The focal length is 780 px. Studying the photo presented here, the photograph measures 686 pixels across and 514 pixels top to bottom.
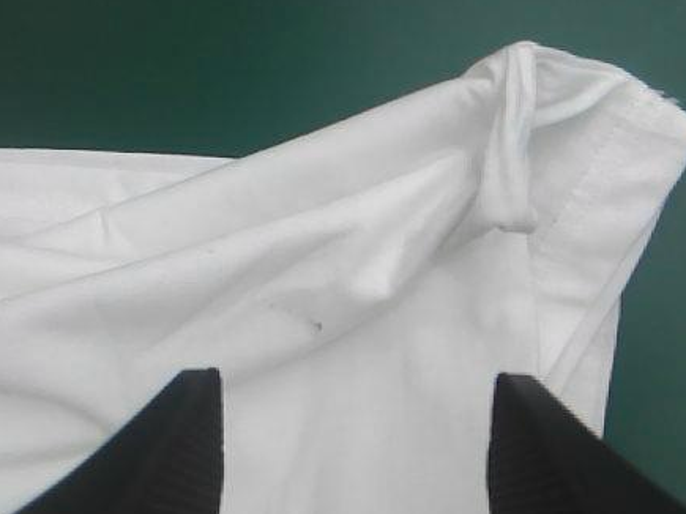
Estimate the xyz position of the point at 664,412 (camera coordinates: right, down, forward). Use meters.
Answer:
(0.099, 0.048, 0.244)

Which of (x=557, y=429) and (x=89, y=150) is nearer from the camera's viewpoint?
(x=557, y=429)

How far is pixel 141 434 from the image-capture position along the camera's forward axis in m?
0.10

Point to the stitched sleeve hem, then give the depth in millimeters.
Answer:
[601,147], 244 millimeters

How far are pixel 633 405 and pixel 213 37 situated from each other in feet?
0.62

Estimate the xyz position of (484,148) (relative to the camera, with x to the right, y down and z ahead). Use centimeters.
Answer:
(4.5, -3.5, 24.7)

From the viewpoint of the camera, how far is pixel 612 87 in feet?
0.80

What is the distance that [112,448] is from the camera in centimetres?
9.4

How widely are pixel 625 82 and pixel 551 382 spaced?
97mm

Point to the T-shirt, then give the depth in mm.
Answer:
(158, 259), 261 mm

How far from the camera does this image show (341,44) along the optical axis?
267mm

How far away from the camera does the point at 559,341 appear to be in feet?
0.81

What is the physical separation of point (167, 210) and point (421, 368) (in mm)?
105

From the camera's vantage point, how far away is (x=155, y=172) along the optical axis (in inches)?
11.08

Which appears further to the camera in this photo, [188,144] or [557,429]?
[188,144]

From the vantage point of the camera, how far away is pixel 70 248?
288 millimetres

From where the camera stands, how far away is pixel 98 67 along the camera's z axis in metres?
0.29

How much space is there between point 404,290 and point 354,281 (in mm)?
18
